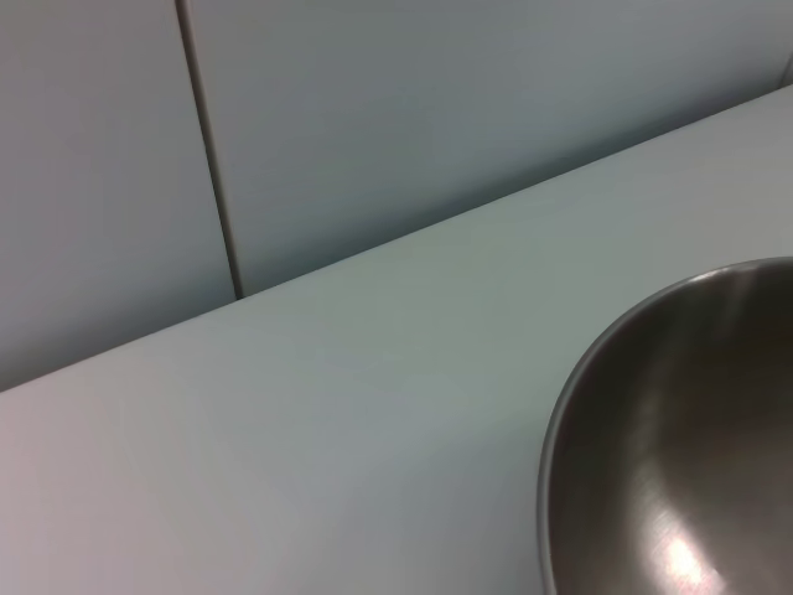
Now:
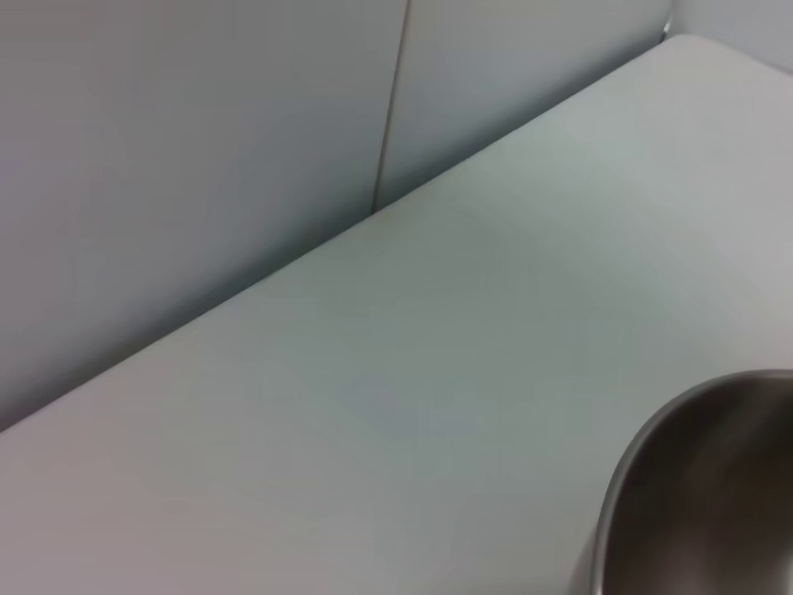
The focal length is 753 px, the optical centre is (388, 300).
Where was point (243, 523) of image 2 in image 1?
[691, 275]
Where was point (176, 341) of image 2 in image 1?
[625, 155]
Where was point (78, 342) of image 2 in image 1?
[556, 144]
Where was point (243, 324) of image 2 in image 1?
[678, 150]
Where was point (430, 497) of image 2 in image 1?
out of view
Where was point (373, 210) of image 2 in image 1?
[778, 88]
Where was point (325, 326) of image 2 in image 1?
[748, 160]
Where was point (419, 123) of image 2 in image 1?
out of view
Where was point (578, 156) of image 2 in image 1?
out of view
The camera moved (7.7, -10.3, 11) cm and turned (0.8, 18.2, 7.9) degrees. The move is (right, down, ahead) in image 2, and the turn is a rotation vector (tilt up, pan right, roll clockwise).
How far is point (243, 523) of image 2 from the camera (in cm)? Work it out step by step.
In image 1: (691, 275)
Lens distortion: small
Without the rotation = (691, 275) rotated by (-0.8, -18.2, -7.9) degrees = (433, 264)
Shift in y = 264 − 523 = -259 px
Pixels from centre = 264 − 300 = -36 px
Depth = (focal length × move down − pixels from centre × move ahead) ÷ shift = (753 × (-10.3) − (-36) × 11) ÷ (-259) = (-7755.9 − (-396)) ÷ (-259) = -7359.9 ÷ (-259) = 28.4 cm
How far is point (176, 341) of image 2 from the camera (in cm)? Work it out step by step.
In image 1: (625, 155)
Lens distortion: small
Without the rotation = (625, 155) rotated by (-0.8, -18.2, -7.9) degrees = (359, 158)
Shift in x = 359 − 176 = 183 px
Pixels from centre = 359 − 388 = -29 px
Depth = (focal length × move right − pixels from centre × move ahead) ÷ shift = (753 × 7.7 − (-29) × 11) ÷ 183 = (5798.1 − (-319)) ÷ 183 = 6117.1 ÷ 183 = 33.4 cm
